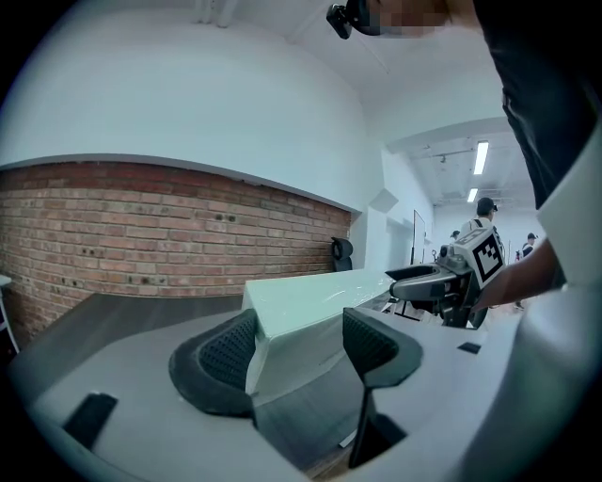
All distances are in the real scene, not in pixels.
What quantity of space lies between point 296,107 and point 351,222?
3.573ft

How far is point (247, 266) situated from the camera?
81.3 centimetres

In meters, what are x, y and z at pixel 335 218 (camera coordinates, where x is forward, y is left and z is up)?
(1.241, -0.292, 0.186)

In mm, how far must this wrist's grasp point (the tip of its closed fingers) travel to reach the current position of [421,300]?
166

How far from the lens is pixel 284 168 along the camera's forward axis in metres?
0.781

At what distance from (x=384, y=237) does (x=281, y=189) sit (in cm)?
117.6

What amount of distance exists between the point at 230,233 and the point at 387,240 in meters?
1.879

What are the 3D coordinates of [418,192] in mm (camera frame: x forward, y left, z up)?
(2709, -2714, 1110)

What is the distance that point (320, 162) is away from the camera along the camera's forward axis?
3.073 feet

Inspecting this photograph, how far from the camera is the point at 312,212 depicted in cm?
109.0

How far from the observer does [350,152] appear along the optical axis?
1141 mm

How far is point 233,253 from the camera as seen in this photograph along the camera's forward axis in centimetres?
76.4

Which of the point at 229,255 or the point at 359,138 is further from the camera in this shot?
the point at 359,138

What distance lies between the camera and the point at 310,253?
109.0 centimetres

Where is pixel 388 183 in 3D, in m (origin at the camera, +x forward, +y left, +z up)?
(1.144, -0.797, 0.523)

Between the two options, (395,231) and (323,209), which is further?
(395,231)

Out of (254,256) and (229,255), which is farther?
(254,256)

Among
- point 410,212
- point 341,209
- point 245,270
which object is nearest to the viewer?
point 245,270

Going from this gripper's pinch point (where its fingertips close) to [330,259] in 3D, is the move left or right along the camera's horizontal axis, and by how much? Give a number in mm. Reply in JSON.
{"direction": "right", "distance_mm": 238}

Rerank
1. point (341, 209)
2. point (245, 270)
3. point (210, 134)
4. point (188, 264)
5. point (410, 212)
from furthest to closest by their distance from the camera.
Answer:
point (410, 212)
point (341, 209)
point (245, 270)
point (188, 264)
point (210, 134)

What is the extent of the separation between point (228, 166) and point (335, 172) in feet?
2.511

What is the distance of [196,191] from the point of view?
630mm

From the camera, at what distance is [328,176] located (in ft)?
3.239

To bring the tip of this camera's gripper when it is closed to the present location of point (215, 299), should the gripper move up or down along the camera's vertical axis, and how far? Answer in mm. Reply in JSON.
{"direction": "down", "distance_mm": 270}

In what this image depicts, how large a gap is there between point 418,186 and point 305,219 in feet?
11.254

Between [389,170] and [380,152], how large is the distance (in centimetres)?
20.6

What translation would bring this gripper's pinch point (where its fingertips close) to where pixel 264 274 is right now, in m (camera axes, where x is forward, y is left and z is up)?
(0.769, 0.251, -0.170)
